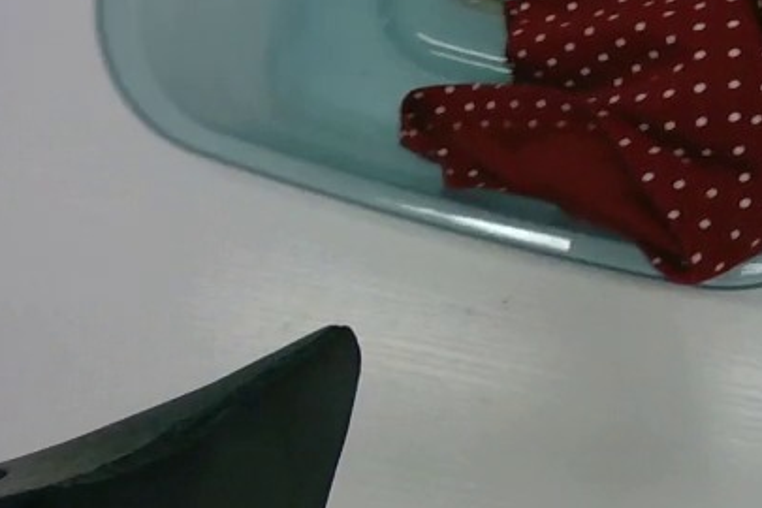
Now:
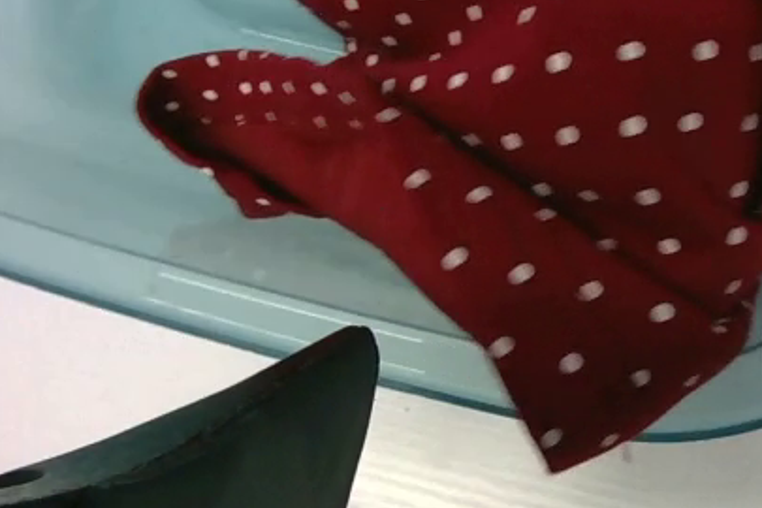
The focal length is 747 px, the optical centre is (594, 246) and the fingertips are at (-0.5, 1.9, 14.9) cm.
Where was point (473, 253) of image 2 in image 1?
[656, 175]
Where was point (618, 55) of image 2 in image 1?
[728, 85]
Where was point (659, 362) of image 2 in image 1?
[743, 227]
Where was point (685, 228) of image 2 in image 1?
[753, 167]
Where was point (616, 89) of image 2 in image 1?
[727, 100]
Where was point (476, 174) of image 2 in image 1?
[651, 141]
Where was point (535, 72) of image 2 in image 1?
[686, 92]
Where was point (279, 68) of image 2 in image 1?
[507, 94]
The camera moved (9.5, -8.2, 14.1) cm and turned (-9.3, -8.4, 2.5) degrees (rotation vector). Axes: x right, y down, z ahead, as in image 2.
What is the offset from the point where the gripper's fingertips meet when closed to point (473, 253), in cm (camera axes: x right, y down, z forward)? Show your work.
Same point in image 1: (656, 175)
Lens distortion: small
Without the rotation = (656, 175) rotated by (9.3, 8.4, -2.5) degrees = (766, 41)
Shift in x = 766 − 473 = 293 px
Pixels from centre = 766 − 594 = 172 px
Depth = (focal length × move right − pixels from centre × move ahead) / shift = (747 × 9.5 − 172 × 14.1) / 293 = (7096.5 − 2425.2) / 293 = 4671.3 / 293 = 15.9 cm
Right of the camera = (x − centre x) × depth / focal length = (473 − 594) × 15.9 / 747 = -2.6 cm
Down from the camera = (y − centre y) × depth / focal length = (253 − 246) × 15.9 / 747 = 0.1 cm
From the fingertips = (right, down, depth) − fingertips = (-2.6, 0.1, 15.9) − (-0.5, 1.9, 14.9) = (-2.1, -1.8, 1.0) cm
Between the fingers? no
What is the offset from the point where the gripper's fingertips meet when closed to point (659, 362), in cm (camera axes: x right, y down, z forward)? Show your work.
Same point in image 1: (743, 227)
Lens distortion: small
Without the rotation = (743, 227) rotated by (9.3, 8.4, -2.5) degrees = (862, 91)
Shift in y = 91 − 362 = -271 px
Pixels from centre = 91 − 246 = -155 px
Depth = (focal length × move down − pixels from centre × move ahead) / shift = (747 × (-8.2) − (-155) × 14.1) / (-271) = (-6125.4 − (-2185.5)) / (-271) = -3939.9 / (-271) = 14.5 cm
Right of the camera = (x − centre x) × depth / focal length = (659 − 594) × 14.5 / 747 = 1.3 cm
Down from the camera = (y − centre y) × depth / focal length = (362 − 246) × 14.5 / 747 = 2.3 cm
From the fingertips = (right, down, depth) − fingertips = (1.3, 2.3, 14.5) − (-0.5, 1.9, 14.9) = (1.8, 0.4, -0.4) cm
Between the fingers? yes
